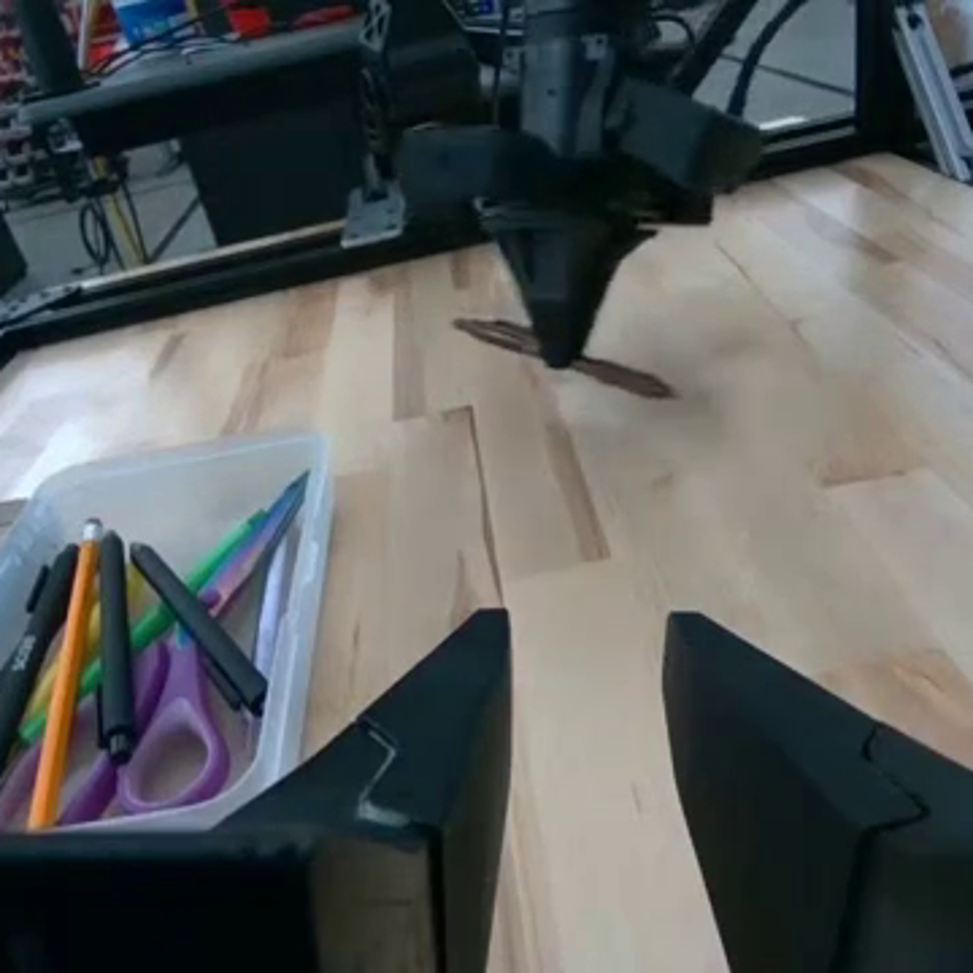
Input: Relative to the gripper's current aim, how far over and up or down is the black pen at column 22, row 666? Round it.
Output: Left: 7 inches, down: 4 inches
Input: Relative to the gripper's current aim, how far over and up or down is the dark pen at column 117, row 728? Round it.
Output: Left: 5 inches, down: 4 inches
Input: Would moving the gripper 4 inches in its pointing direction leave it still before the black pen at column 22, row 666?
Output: Yes
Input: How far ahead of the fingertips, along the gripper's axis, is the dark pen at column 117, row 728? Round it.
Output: 6 inches
